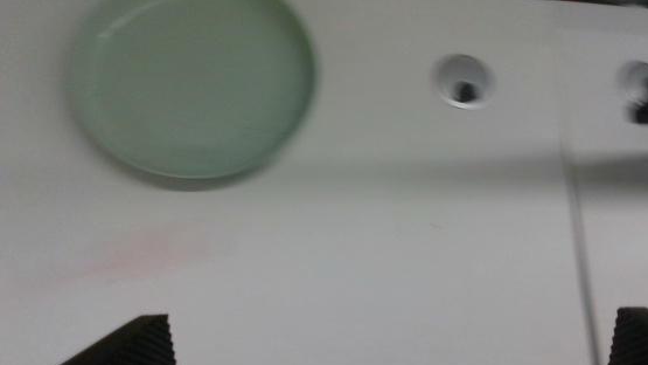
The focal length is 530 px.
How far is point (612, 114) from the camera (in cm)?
51.1
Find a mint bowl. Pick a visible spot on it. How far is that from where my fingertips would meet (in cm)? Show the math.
Where the fingertips would meet: at (398, 353), depth ≈ 11.9 cm
Mint bowl: at (192, 84), depth ≈ 42.7 cm
Forward = object depth - fingertip depth = 42.7 - 11.9 = 30.8 cm
Right of the fingertips ≈ -14.8 cm
Down from the fingertips ≈ -13.4 cm
Straight-line distance = √(forward² + right² + down²) = √(30.8² + (-14.8)² + (-13.4)²) = 36.7 cm
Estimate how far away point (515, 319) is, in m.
0.420
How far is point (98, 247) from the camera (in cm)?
37.8
